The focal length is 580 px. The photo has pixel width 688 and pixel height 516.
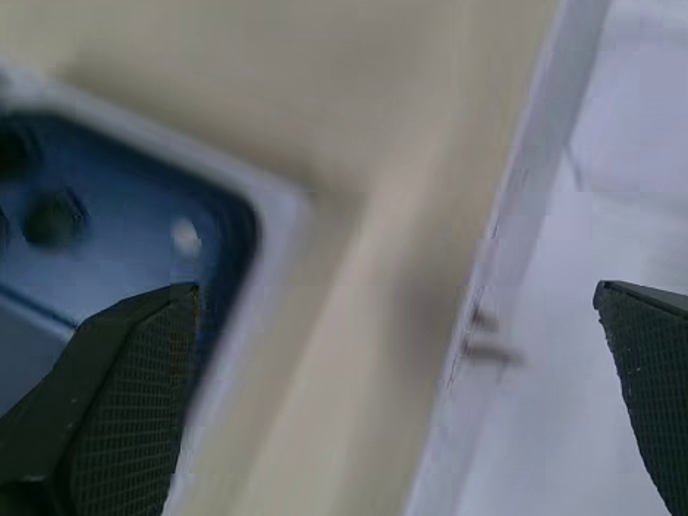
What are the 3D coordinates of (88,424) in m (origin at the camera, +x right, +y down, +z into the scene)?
(-0.027, 0.018, 0.061)

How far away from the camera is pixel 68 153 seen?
0.15 m

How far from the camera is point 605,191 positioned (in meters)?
0.14

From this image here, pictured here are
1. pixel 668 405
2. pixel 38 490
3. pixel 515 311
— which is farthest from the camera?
pixel 515 311

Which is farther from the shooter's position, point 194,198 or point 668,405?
point 194,198

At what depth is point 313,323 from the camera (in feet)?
0.47

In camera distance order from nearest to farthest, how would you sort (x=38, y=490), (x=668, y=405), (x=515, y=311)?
1. (x=38, y=490)
2. (x=668, y=405)
3. (x=515, y=311)

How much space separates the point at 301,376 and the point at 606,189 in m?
0.09

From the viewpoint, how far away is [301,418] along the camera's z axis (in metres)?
0.14

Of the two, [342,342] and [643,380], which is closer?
[643,380]

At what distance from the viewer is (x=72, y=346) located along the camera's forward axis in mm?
73

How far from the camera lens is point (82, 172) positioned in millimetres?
149

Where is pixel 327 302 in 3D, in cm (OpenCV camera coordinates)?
(-0.4, 1.1, 14.3)

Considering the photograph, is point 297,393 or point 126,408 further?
point 297,393

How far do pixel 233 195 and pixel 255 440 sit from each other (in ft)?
0.20

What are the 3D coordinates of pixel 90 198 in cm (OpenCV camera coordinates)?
(-6.5, -1.5, 14.8)

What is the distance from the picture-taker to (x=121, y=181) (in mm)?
148

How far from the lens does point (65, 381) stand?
0.07 metres

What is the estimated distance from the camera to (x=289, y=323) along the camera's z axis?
144 millimetres

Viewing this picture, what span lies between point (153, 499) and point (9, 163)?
114 mm

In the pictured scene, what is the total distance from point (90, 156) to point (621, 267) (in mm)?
134

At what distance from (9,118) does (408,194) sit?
10.6cm

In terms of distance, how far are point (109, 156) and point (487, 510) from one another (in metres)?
0.13
